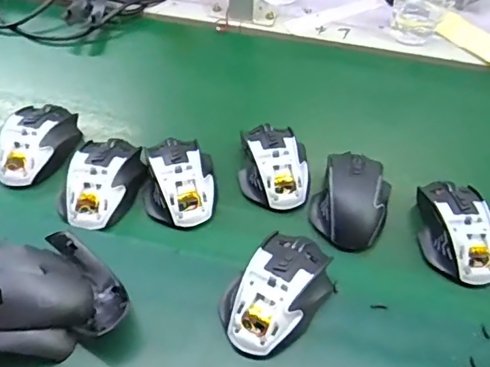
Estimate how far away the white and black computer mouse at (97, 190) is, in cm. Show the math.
Endpoints: (100, 142), (100, 230)
True span ≈ 9.1 cm
Span in pixels = 230 − 142 = 88 px
Focal length ≈ 510 px
Depth = focal length × true span / span in pixels = 510 × 9.1 / 88 = 52.7 cm
